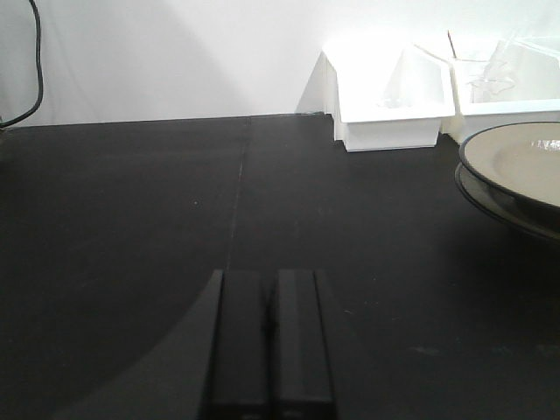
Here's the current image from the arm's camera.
Input: If you stretched a string from pixel (211, 89) straight to pixel (24, 259), how long would it be?
Output: about 0.471 m
Input: What's nearer the camera in this picture, pixel (77, 84) or pixel (532, 249)?
Output: pixel (532, 249)
Input: Report the point-to-point distance between pixel (434, 271) and pixel (66, 34).
Output: about 0.714 m
Input: For this photo, is pixel (24, 259) or pixel (211, 89) closer to the camera?
Output: pixel (24, 259)
Input: Which has more distance from the camera: pixel (66, 34) or pixel (434, 271)?
Output: pixel (66, 34)
Input: In this picture, how far from the camera is pixel (162, 159)?
Output: about 0.657 m
